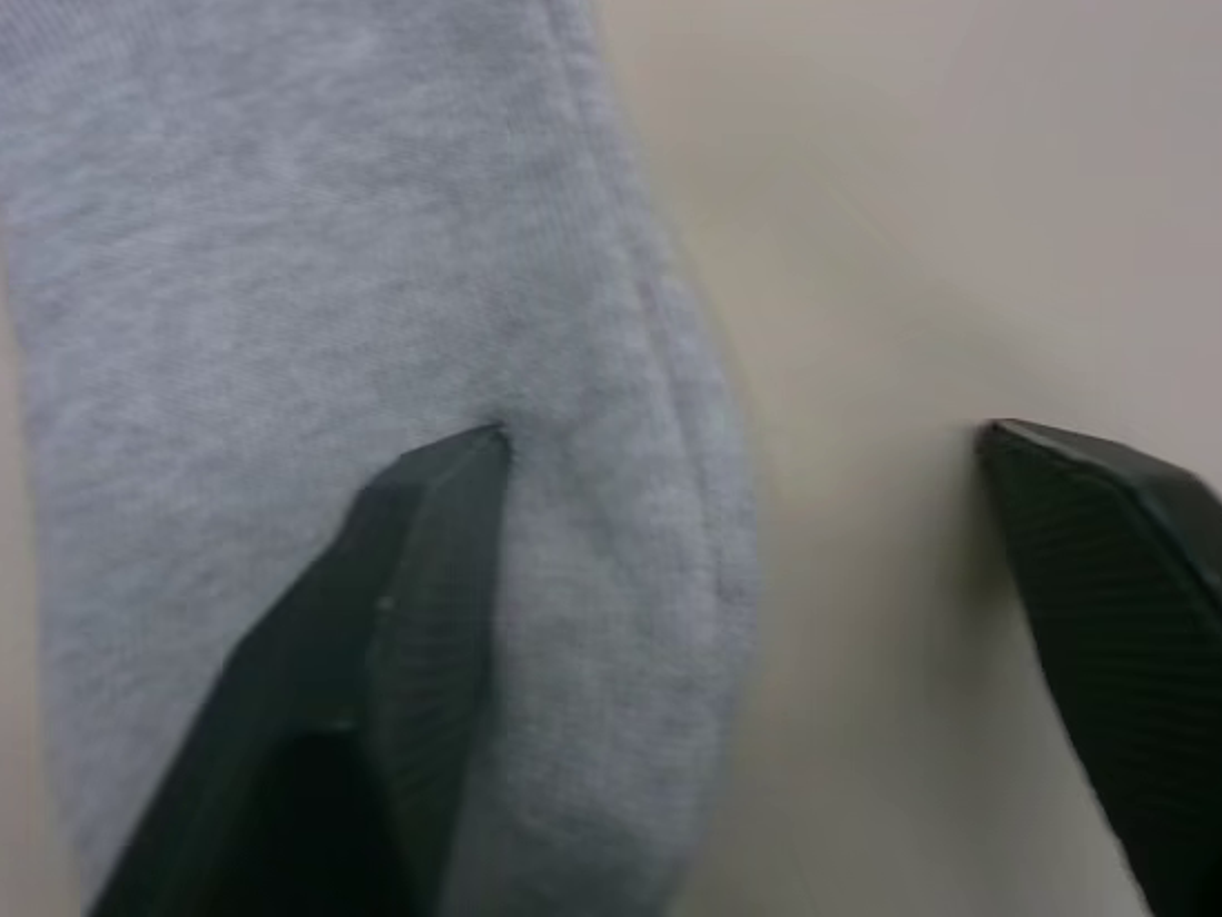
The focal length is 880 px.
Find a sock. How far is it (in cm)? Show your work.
Location: (314, 297)
Edges: (24, 428), (701, 315)
Size in pixels = √((701 - 24)² + (428 - 315)²) = 686 px
Actual size ≈ 8.2 cm
Distance = focal length · actual size / size in pixels = 880 · 8.2 / 686 = 10.5 cm
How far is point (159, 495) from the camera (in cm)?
9.8
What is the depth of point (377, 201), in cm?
10.1
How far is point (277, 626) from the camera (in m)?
0.06
